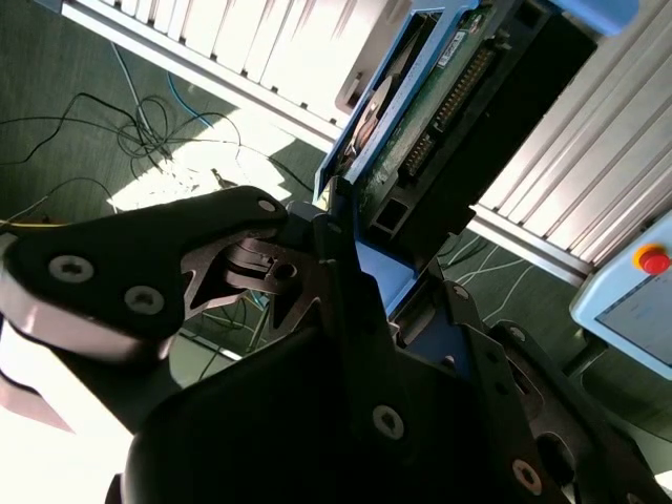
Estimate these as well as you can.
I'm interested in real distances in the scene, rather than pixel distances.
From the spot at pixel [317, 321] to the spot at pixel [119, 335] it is 4.2 centimeters.
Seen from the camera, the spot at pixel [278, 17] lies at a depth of 46.1 centimeters.
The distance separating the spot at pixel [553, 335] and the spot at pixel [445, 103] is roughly 182.9 centimeters.
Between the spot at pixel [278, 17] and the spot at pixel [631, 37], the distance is 37.7 centimeters.
